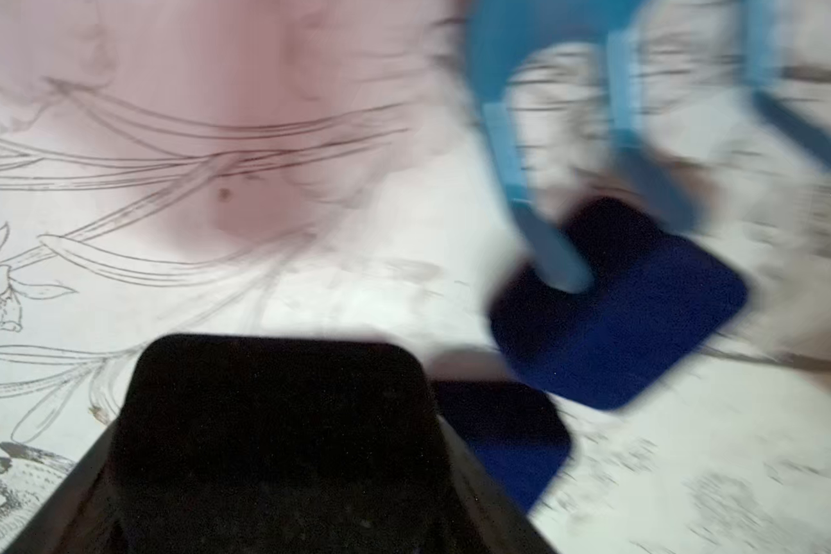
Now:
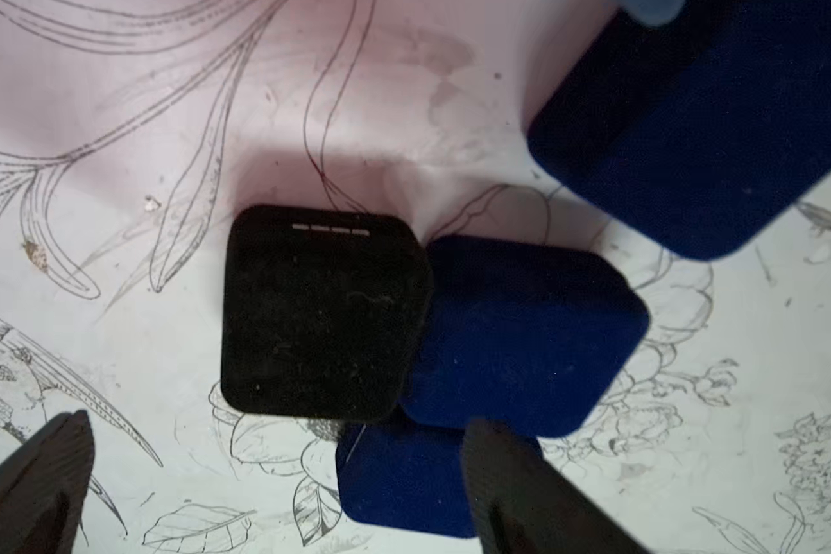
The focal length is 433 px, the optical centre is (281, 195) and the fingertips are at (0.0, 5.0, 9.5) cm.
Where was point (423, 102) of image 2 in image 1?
[406, 301]
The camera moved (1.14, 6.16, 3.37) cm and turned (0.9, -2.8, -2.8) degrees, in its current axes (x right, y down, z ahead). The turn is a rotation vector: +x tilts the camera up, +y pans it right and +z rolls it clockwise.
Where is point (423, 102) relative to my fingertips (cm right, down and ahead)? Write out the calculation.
Match in image 1: (406, 301)
Lens distortion: small
Without the rotation = (406, 301) rotated by (-0.9, 2.8, 2.8) degrees = (424, 317)
Shift in y = 317 - 102 = 215 px
Pixels from centre = 317 - 195 = 122 px
Depth = (focal length * move down - pixels from centre * move ahead) / shift = (433 * 6.16 - 122 * 3.37) / 215 = (2667.28 - 411.14) / 215 = 2256.14 / 215 = 10.5 cm
Right of the camera ≈ 3.5 cm
Down from the camera ≈ -2.1 cm
From the fingertips = (right, down, depth) - fingertips = (3.5, -2.1, 10.5) - (0.0, 5.0, 9.5) = (3.5, -7.1, 1.0) cm
Between the fingers? no
